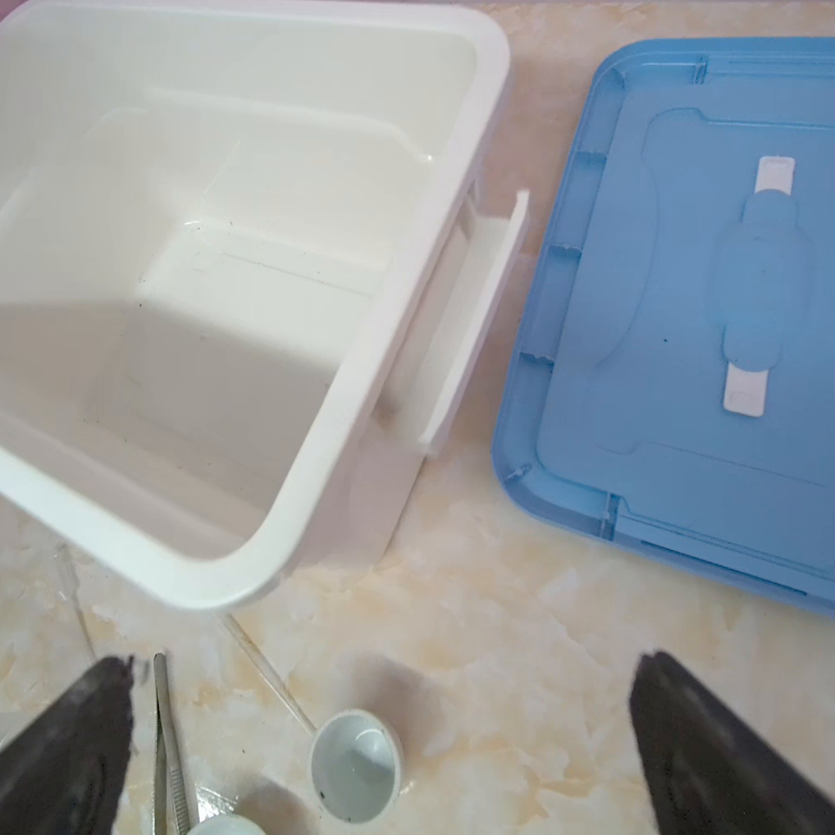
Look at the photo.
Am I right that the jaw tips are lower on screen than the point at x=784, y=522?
Yes.

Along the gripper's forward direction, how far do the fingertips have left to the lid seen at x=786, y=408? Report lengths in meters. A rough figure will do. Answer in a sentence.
The lid seen at x=786, y=408 lies ahead of the gripper tips, along the gripper axis, by 0.19 m.

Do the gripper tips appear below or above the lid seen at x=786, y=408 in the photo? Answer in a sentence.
The gripper tips appear below the lid seen at x=786, y=408 in the photo.

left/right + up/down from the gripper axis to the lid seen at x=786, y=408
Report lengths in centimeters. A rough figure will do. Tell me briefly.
The gripper should go 22 cm right and 6 cm down.

